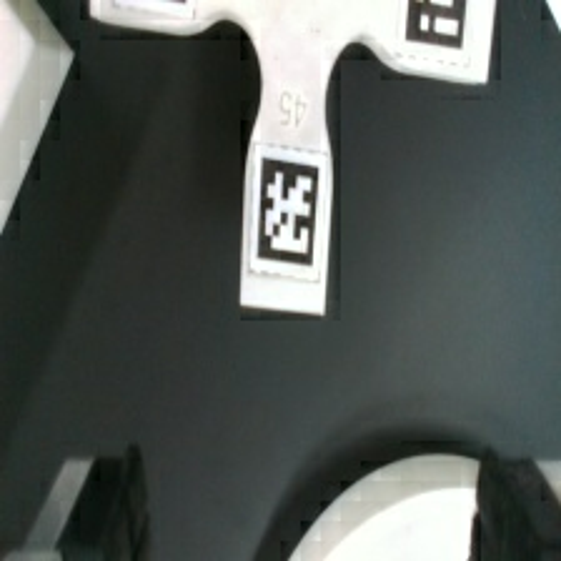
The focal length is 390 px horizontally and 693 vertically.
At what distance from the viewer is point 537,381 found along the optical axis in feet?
0.637

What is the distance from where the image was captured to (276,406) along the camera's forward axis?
7.36 inches

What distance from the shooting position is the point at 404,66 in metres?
0.132

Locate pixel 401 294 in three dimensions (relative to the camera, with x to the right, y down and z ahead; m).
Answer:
(0.055, 0.005, 0.184)

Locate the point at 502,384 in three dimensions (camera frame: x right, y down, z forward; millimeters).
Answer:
(106, 30, 193)

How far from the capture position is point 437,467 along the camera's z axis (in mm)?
187

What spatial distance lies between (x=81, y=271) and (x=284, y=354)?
0.091 meters

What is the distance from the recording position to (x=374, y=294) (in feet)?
0.602

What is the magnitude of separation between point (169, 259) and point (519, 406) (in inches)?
6.80

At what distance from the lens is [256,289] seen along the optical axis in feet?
0.453

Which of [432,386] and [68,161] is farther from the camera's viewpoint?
[432,386]

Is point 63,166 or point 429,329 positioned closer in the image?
point 63,166

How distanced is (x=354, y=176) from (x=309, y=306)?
0.172 ft

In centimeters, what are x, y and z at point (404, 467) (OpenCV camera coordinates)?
(5.7, 5.1, 18.8)

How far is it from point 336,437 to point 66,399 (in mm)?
125

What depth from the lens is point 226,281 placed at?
178 millimetres

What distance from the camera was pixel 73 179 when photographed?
168mm

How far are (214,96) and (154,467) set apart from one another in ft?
0.329

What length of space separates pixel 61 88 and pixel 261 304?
3.92 inches

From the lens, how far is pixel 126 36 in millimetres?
162

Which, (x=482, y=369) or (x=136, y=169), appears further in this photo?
(x=482, y=369)
